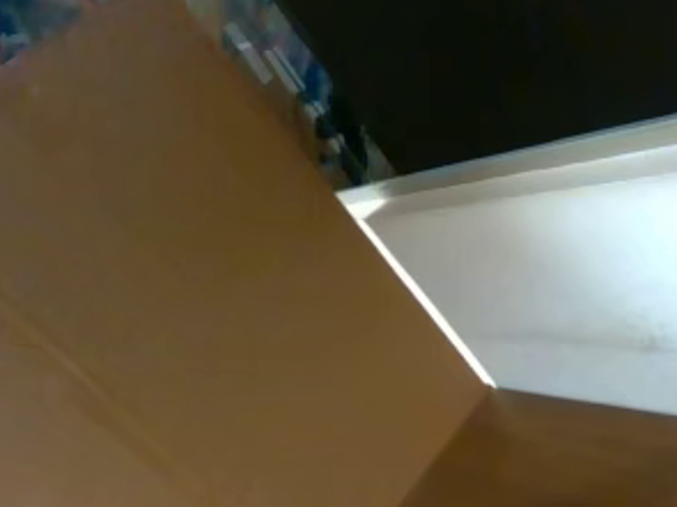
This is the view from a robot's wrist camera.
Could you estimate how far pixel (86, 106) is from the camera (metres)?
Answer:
0.965
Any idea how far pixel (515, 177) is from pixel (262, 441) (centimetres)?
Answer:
50.0
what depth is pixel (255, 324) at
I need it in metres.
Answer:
1.043
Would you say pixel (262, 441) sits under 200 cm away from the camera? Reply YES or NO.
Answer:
YES
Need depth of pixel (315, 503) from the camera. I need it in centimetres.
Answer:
106.2
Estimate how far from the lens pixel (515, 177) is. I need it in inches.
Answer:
32.8
